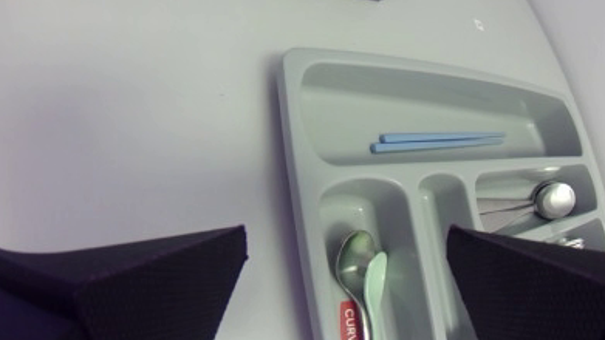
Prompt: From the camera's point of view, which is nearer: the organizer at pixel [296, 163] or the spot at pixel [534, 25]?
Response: The organizer at pixel [296, 163]

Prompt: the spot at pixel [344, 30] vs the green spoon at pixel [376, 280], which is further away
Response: The spot at pixel [344, 30]

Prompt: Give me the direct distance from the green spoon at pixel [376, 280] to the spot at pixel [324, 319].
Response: Around 0.056 m

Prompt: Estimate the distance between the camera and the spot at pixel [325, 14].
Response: Around 0.289 m

